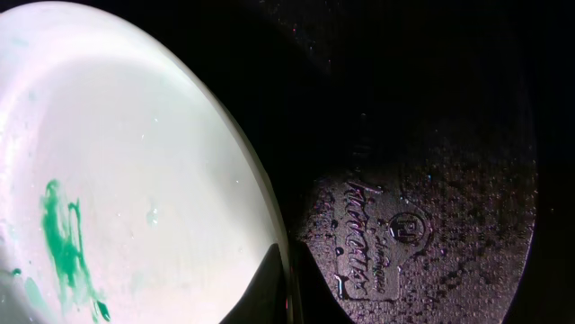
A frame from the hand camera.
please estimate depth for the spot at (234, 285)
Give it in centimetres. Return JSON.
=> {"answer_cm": 11.4}
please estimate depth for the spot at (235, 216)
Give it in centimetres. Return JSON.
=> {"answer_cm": 11.1}
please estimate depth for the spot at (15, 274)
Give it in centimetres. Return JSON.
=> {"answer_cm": 15.3}
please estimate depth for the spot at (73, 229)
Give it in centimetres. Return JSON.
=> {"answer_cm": 14.1}
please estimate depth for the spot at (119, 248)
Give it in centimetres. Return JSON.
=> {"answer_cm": 13.1}
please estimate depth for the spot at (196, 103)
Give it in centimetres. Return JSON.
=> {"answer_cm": 11.1}
